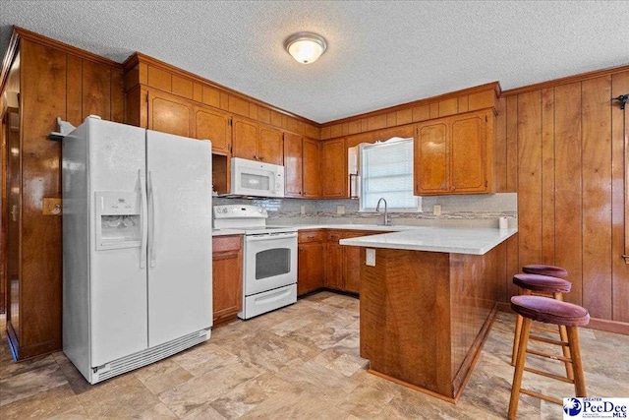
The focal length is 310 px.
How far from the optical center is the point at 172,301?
2342 mm

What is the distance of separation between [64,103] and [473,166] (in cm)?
387

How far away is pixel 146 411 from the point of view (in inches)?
67.6

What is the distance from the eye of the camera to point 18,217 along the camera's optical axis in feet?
7.91

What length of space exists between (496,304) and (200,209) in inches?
128

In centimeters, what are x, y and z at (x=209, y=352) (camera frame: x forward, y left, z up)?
(242, 81, -111)

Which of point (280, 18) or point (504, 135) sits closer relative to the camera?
point (280, 18)

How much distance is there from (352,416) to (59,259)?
2.49 meters

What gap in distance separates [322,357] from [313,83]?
8.46 feet

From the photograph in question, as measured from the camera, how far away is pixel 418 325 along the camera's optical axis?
1886 millimetres

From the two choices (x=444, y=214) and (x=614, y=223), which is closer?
(x=614, y=223)

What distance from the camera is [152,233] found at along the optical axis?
2205 millimetres

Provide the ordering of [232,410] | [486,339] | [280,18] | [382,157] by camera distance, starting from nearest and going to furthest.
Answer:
[232,410]
[280,18]
[486,339]
[382,157]

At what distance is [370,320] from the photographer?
6.90ft

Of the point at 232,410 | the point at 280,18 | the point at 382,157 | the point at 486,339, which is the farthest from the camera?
the point at 382,157

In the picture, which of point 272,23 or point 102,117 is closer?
point 272,23

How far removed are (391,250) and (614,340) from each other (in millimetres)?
2351

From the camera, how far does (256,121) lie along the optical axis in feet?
12.3

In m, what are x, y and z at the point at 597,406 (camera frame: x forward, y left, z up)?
(1.69, -1.54, -1.07)

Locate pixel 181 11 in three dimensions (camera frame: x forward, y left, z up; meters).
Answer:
(2.06, 0.88, 1.32)

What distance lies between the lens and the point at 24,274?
233cm

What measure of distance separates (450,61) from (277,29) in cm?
155

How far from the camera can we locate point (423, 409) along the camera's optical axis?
5.62 feet
